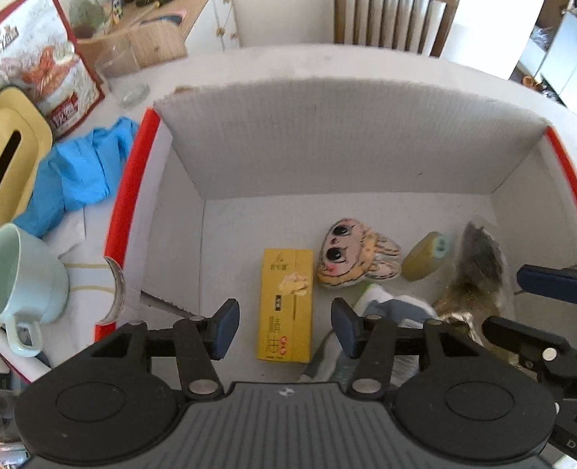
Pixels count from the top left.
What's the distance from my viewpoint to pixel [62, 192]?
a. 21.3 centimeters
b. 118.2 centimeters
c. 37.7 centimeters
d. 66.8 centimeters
a

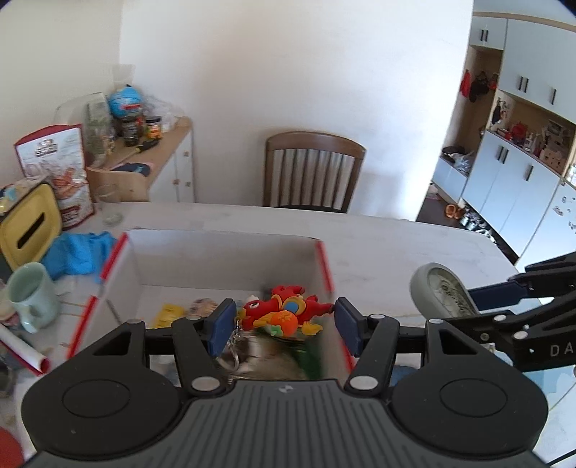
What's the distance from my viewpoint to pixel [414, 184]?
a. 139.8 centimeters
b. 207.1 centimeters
a

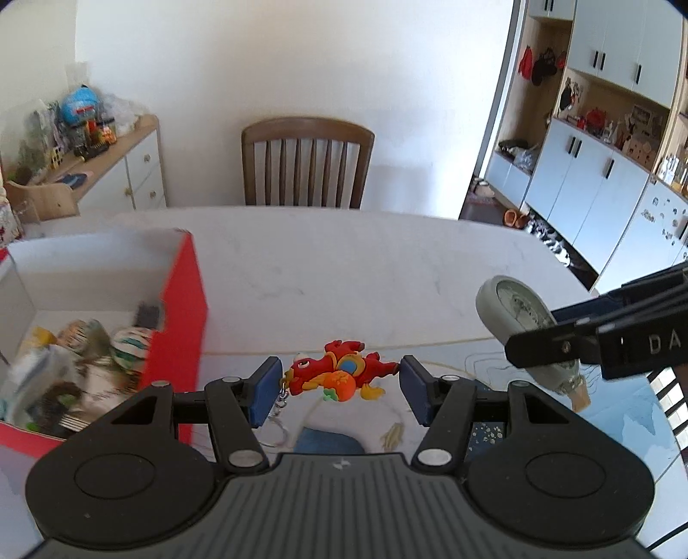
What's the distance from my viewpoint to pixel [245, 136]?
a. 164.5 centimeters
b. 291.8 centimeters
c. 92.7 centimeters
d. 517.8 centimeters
c

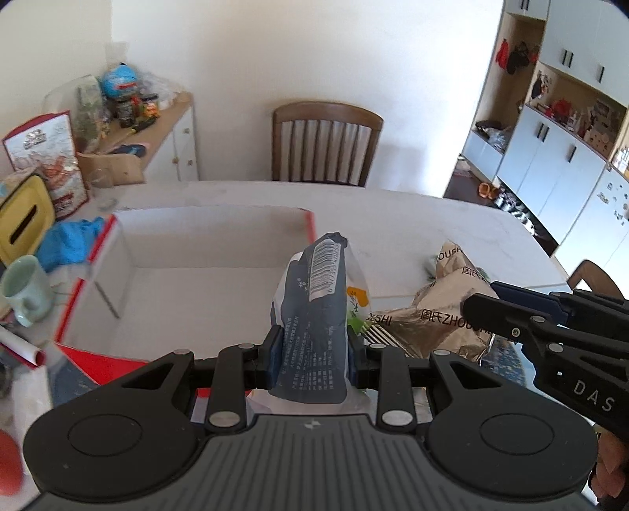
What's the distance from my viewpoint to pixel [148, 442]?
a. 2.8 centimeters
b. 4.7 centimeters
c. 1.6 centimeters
b

